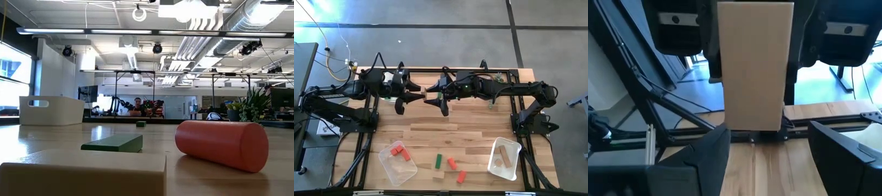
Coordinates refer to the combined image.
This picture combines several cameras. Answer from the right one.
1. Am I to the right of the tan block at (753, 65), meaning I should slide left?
Yes.
